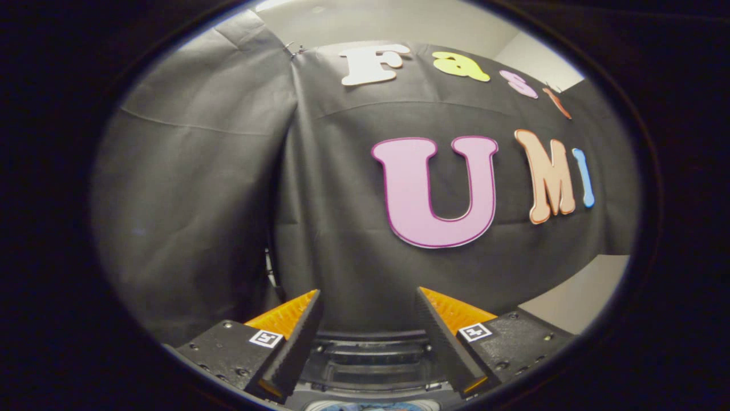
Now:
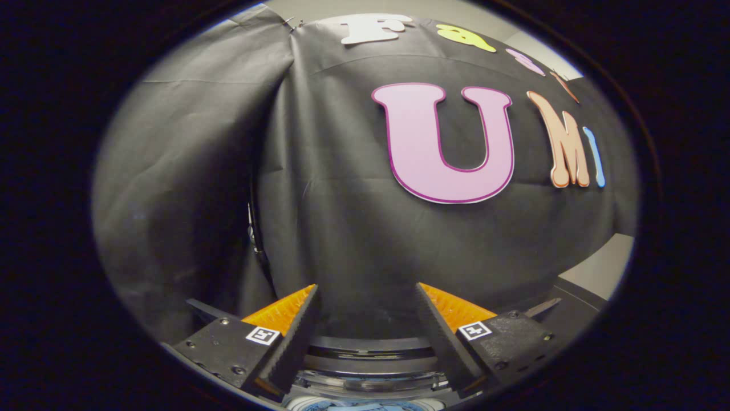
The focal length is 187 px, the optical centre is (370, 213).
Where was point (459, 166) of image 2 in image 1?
[445, 217]
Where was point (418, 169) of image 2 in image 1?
[410, 223]
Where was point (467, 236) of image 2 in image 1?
[448, 270]
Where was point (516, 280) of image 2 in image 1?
[494, 301]
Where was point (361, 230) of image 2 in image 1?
[368, 268]
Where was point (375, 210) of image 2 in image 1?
[378, 254]
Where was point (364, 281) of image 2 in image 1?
[370, 305]
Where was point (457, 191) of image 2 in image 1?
[439, 238]
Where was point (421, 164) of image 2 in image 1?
[412, 219]
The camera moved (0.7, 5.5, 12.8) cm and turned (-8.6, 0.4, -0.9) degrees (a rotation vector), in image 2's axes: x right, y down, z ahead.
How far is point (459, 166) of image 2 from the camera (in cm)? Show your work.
Match in image 1: (445, 217)
Lens distortion: too large to triangulate
Depth ≈ 31.9 cm
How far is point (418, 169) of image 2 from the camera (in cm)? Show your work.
Match in image 1: (410, 223)
Lens distortion: too large to triangulate
Depth ≈ 33.0 cm
